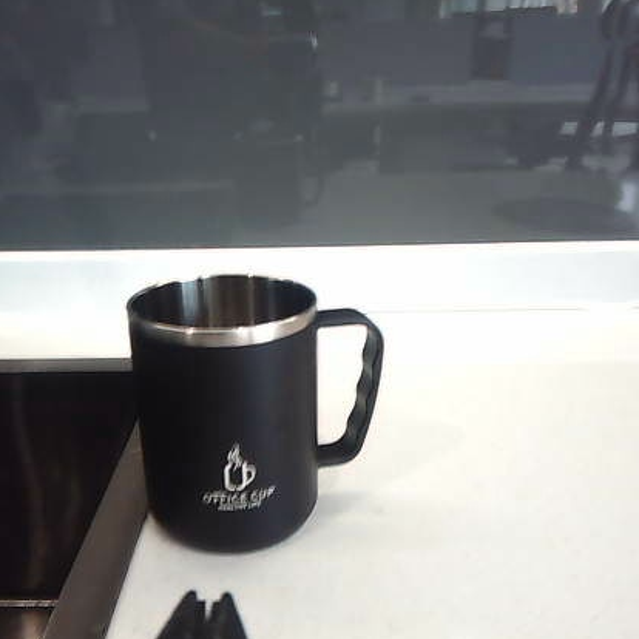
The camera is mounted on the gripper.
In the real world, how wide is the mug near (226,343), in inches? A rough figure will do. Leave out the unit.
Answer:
4
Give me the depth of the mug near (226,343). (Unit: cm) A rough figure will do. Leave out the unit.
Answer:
27
